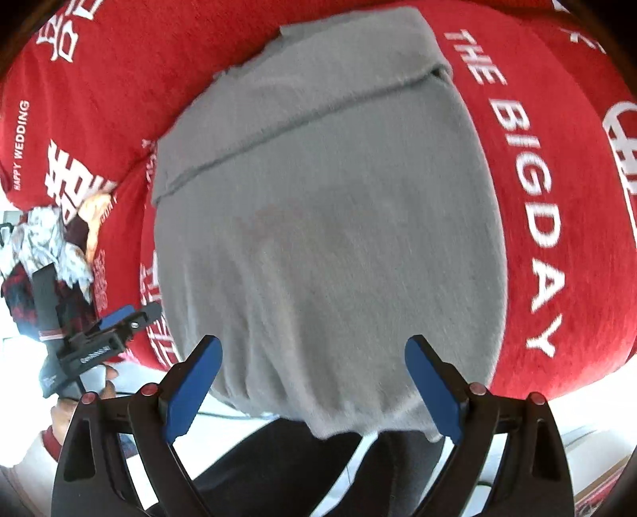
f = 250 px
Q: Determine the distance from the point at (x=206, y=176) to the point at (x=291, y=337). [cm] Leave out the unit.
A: 22.3
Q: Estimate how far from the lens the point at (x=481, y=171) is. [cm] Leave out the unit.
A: 13.7
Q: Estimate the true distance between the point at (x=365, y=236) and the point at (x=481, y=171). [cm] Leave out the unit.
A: 10.3
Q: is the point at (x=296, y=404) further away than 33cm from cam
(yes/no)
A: no
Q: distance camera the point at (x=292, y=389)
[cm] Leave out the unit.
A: 21.3
